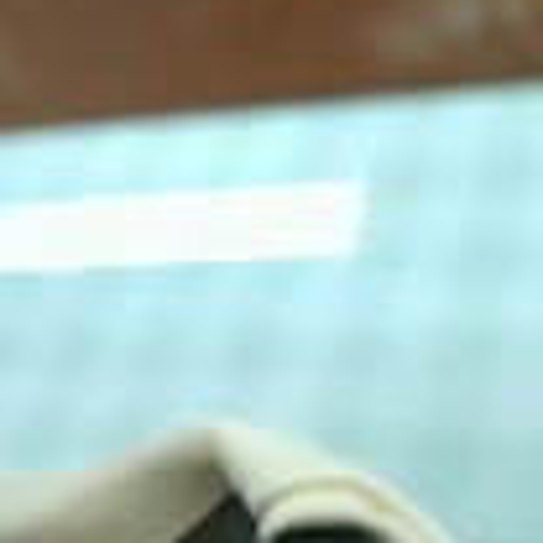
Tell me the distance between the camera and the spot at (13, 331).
943 mm
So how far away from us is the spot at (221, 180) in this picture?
942 mm
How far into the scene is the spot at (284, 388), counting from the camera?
805 mm
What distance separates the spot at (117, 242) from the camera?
951 mm
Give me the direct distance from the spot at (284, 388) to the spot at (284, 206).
159 mm
